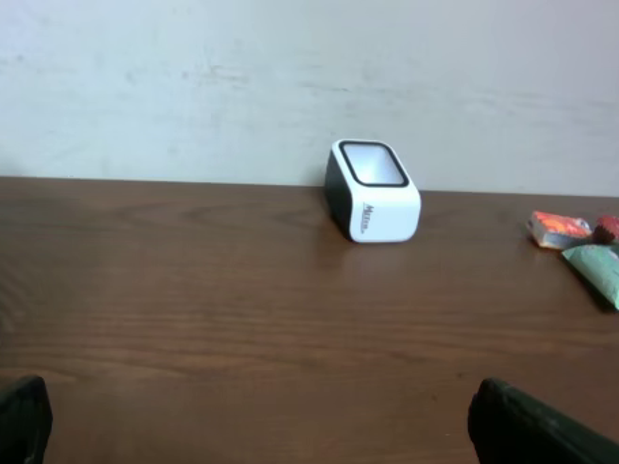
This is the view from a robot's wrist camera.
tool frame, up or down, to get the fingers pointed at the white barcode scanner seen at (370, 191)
Down
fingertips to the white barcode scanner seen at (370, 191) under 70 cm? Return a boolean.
True
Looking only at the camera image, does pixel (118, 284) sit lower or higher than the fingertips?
Higher
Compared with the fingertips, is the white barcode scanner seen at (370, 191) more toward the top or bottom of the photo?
Top
